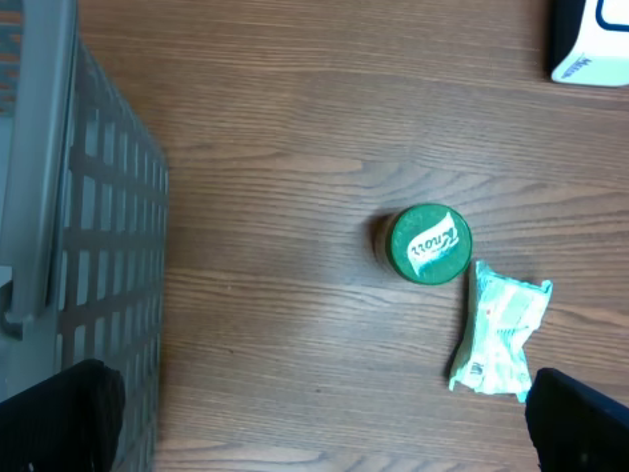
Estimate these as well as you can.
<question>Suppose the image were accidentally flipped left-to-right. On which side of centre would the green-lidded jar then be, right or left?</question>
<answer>left</answer>
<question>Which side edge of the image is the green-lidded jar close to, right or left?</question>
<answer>right</answer>
